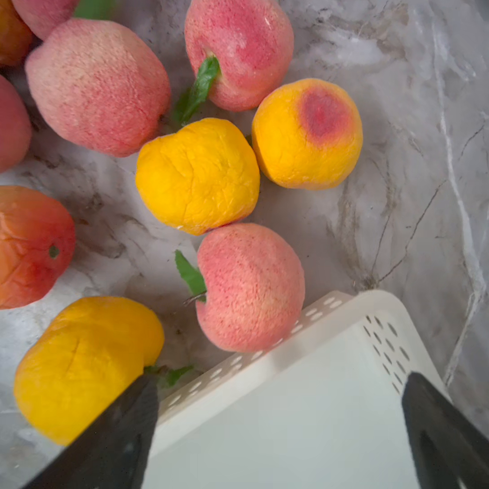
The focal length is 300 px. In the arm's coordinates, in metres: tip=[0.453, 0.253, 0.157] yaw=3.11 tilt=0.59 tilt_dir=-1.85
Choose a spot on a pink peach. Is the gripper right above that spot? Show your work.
Pink peach: at (250, 286)
Spot straight below the gripper: (260, 332)
Error right in the image ≈ -0.007 m
Error up in the image ≈ 0.024 m
Image right, in the arm's axes = (cos(yaw), sin(yaw)) = (cos(3.11), sin(3.11)) = (-1.000, 0.032)
Image up, in the arm's axes = (-sin(yaw), cos(yaw)) = (-0.032, -1.000)
Move = error right × image right + error up × image up = -0.007 × (-1.000, 0.032) + 0.024 × (-0.032, -1.000) = (0.006, -0.024) m
Goal = tip + move = (0.453, 0.253) + (0.006, -0.024) = (0.459, 0.229) m
Length of the move = √(0.006² + (-0.024)²) = 0.025 m
Lined up (within 0.02 m)? 0.025 ≥ 0.02, so no
